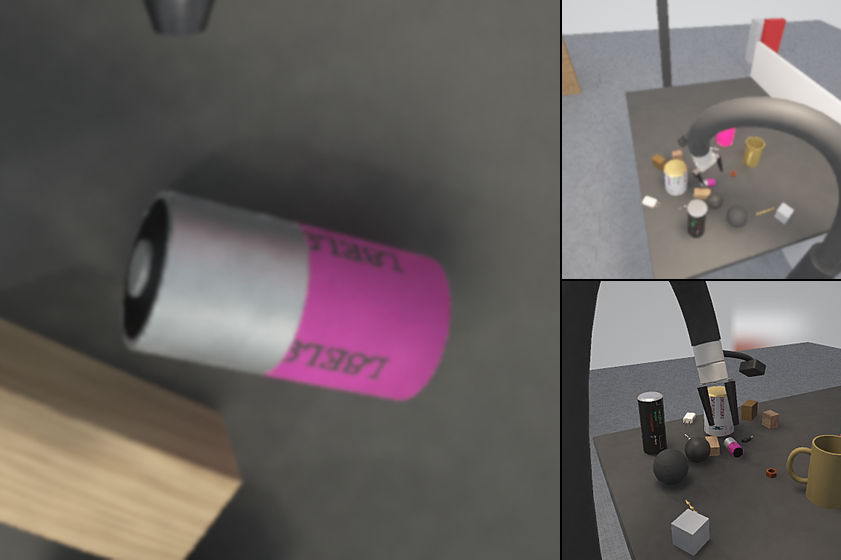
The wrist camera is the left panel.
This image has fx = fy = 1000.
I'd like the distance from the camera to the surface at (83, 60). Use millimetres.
Approx. 155 millimetres.
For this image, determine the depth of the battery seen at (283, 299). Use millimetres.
Approx. 155 millimetres.
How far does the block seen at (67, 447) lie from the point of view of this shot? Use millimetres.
Approx. 163 millimetres.
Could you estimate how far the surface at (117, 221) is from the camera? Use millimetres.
Approx. 170 millimetres.
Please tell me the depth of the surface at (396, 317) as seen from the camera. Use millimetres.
Approx. 163 millimetres.
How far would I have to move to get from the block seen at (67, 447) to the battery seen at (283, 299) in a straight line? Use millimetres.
Approx. 44 millimetres.
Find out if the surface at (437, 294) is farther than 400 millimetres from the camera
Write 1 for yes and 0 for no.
0
